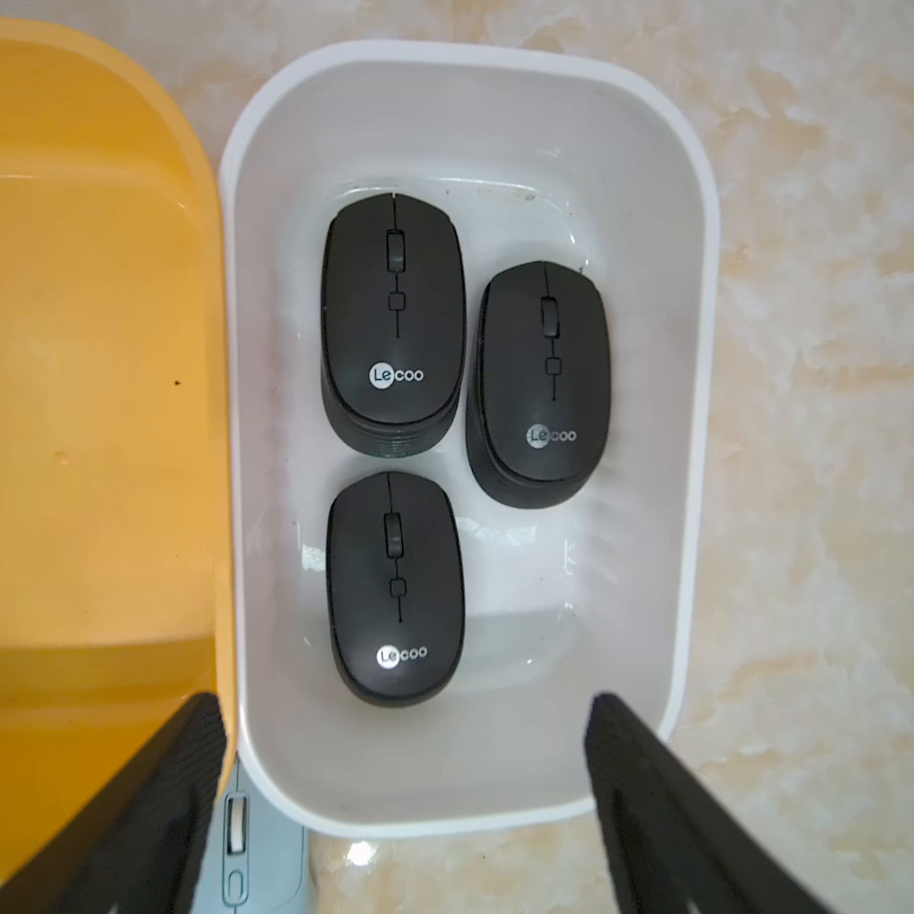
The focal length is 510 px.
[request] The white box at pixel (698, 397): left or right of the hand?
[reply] For the white box at pixel (698, 397), it's right.
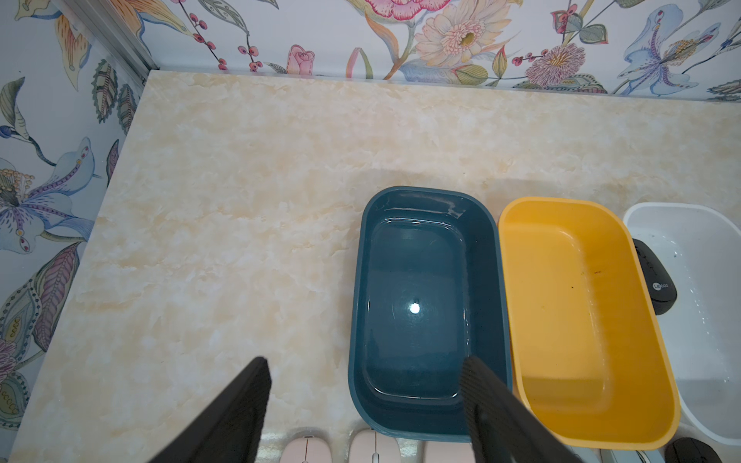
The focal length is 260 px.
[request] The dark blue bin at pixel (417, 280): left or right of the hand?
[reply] For the dark blue bin at pixel (417, 280), it's right.
